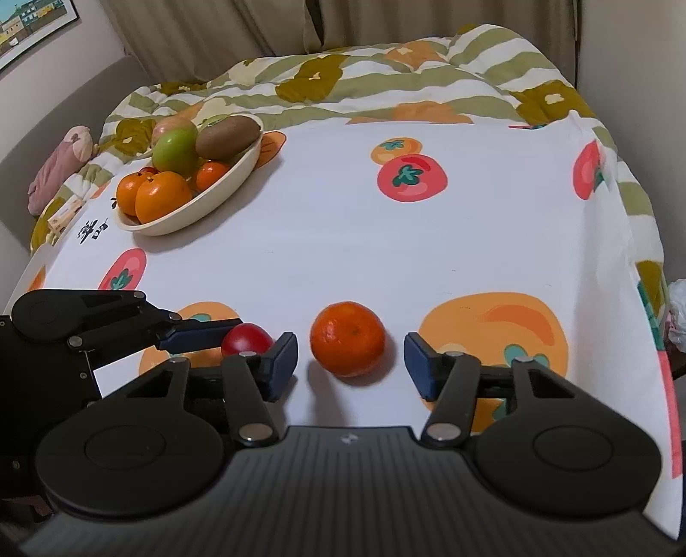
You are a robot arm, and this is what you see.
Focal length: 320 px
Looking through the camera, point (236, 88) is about 103.9 centimeters away.
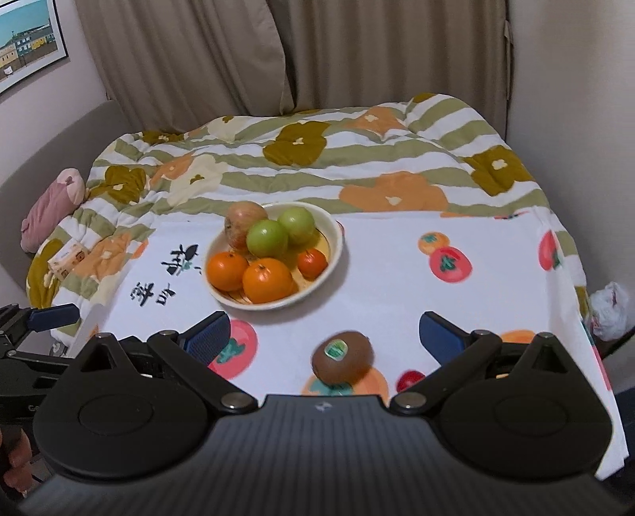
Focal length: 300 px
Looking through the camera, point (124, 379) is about 5.5 centimeters away.
